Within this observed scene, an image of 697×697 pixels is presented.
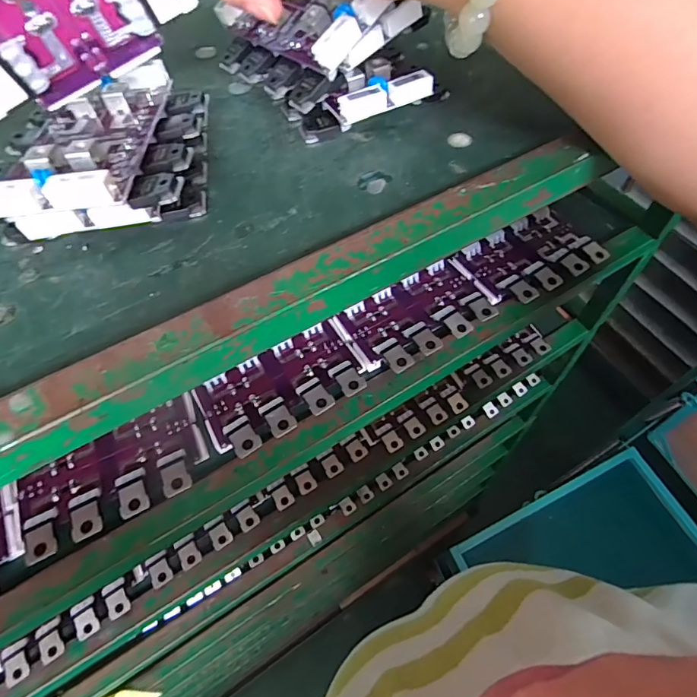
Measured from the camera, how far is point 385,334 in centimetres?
32.0

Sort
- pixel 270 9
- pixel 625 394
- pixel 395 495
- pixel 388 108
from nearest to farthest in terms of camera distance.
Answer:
pixel 270 9, pixel 388 108, pixel 395 495, pixel 625 394

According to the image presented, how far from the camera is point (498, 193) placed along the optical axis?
0.643ft

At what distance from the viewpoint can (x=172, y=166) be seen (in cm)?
20.1

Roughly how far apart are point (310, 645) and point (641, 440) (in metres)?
1.018

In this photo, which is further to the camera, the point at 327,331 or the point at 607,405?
the point at 607,405

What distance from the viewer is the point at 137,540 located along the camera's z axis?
271mm

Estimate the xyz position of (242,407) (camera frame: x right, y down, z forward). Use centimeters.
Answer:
(-6.8, 3.8, 30.2)

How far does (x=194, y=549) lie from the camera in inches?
15.23

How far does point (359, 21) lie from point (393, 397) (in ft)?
0.696

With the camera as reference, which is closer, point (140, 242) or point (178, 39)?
point (140, 242)

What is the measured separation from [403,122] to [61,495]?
29.0cm

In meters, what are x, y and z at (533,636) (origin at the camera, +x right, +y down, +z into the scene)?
(0.104, 0.161, 0.255)

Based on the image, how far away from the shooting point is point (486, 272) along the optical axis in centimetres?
34.4

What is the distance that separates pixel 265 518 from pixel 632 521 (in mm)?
1102

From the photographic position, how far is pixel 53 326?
187mm

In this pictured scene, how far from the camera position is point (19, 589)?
0.856 ft

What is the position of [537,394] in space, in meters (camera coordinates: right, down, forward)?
(0.256, 0.061, 0.598)

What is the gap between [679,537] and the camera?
1050 millimetres

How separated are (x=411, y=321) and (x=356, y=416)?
80 mm

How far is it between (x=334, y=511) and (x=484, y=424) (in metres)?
0.215

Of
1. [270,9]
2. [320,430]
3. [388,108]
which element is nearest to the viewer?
[270,9]

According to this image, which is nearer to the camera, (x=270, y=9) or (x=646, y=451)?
(x=270, y=9)
